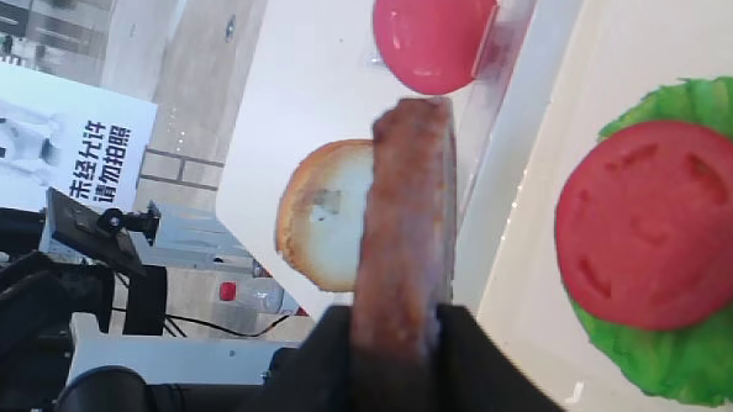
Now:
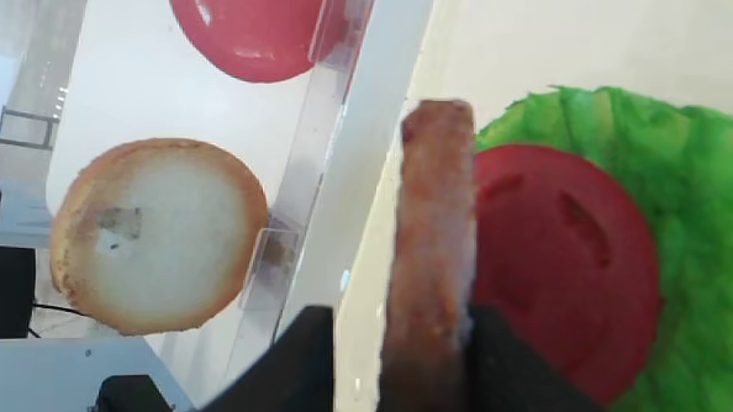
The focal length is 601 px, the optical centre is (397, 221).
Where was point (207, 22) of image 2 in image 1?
[398, 49]
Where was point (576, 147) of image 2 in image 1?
[700, 121]
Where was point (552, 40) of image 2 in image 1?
[676, 48]
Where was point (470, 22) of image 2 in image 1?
[606, 40]
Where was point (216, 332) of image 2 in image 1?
hidden
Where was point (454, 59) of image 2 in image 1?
[592, 69]
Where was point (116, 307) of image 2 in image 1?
[319, 267]
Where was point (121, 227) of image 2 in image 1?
[327, 204]
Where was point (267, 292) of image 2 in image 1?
hidden
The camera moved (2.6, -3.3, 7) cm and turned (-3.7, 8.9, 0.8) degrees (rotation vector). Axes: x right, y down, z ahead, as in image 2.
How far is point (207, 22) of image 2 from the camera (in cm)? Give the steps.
Match in image 1: (398, 49)
Lens distortion: small
Corrected for the turn = (398, 49) rotated by (3.7, -8.9, -0.8) degrees = (300, 4)
Shift in x = 300 - 207 = 93 px
Pixels from centre = 300 - 397 = -97 px
Depth = (focal length × move right - pixels from centre × move ahead) / shift = (601 × 2.6 - (-97) × 7) / 93 = (1562.6 - (-679)) / 93 = 2241.6 / 93 = 24.1 cm
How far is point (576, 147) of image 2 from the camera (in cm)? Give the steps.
Match in image 1: (700, 121)
Lens distortion: small
Corrected for the turn = (700, 121) rotated by (3.7, -8.9, -0.8) degrees = (592, 85)
Shift in y = 85 - 147 = -62 px
Pixels from centre = 85 - 221 = -136 px
Depth = (focal length × move down - pixels from centre × move ahead) / shift = (601 × (-3.3) - (-136) × 7) / (-62) = (-1983.3 - (-952)) / (-62) = -1031.3 / (-62) = 16.6 cm
